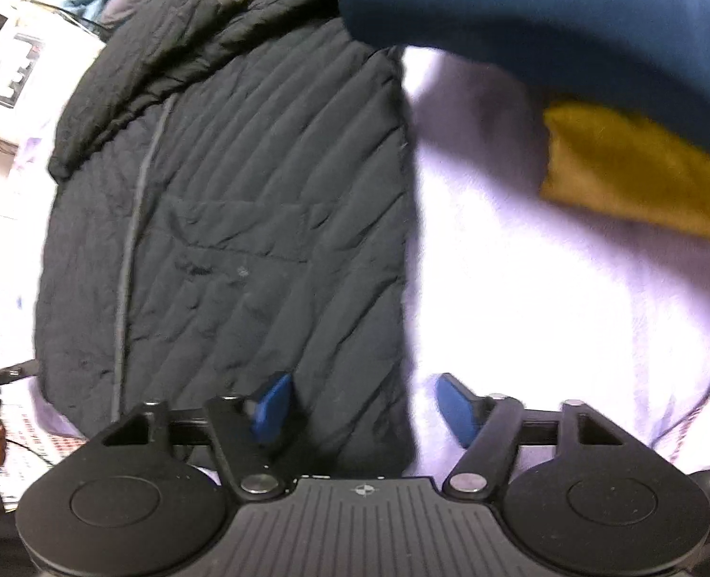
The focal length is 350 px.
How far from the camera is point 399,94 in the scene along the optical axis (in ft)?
0.538

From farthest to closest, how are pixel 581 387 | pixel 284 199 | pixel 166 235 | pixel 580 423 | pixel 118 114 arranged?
pixel 118 114 → pixel 166 235 → pixel 284 199 → pixel 581 387 → pixel 580 423

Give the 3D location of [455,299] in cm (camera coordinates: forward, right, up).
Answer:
(15.0, 4.4, -0.5)

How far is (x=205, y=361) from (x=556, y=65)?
200 mm

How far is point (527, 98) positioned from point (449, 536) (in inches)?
7.37

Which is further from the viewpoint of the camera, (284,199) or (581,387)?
(284,199)

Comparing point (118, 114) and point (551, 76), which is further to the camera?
point (118, 114)

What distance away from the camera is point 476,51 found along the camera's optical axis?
0.092 metres

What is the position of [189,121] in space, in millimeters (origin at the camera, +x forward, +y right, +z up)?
(221, -122, 123)

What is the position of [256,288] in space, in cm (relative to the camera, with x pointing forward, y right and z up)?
(16.5, -4.6, 0.0)

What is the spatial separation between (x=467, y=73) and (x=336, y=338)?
0.510 feet

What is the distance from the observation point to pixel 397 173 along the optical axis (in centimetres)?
14.8

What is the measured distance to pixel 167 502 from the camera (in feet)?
0.149

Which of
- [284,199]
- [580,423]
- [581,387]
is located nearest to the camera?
[580,423]

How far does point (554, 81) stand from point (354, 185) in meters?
0.094

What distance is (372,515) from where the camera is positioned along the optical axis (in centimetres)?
4.8

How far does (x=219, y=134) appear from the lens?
0.199 metres

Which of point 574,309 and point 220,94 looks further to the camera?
point 220,94

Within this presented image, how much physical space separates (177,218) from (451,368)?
179 millimetres

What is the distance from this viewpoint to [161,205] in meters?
0.214

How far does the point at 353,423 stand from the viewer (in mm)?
138

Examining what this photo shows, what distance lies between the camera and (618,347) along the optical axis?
11.9 centimetres

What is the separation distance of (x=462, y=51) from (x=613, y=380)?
0.141 m
